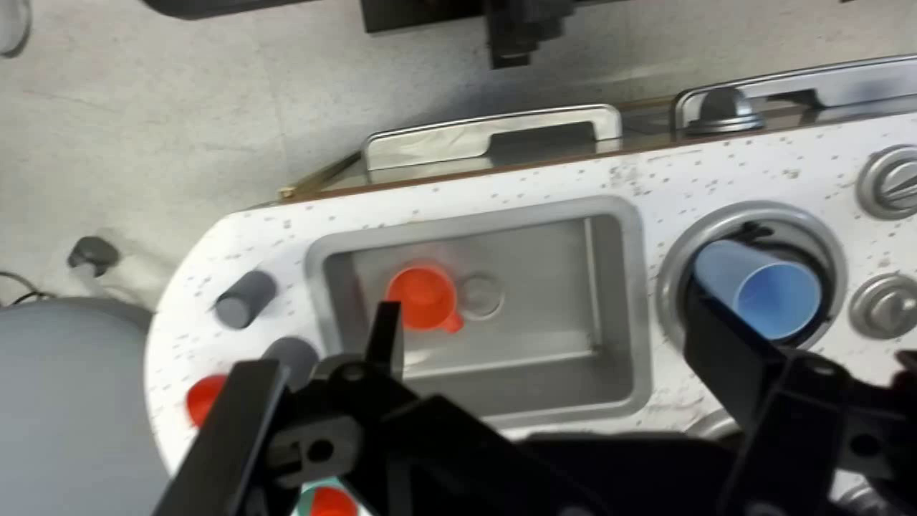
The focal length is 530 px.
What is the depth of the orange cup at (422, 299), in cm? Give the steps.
True size ≈ 6.0 cm
Edges: (414, 265), (429, 330)
Apparent size = √((429 − 414)² + (330 − 265)²) = 67 px
Distance from the camera = focal length × true size / apparent size = 530 × 6.0 / 67 = 47.5 cm
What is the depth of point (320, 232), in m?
0.392
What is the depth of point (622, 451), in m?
0.096
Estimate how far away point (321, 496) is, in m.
0.404
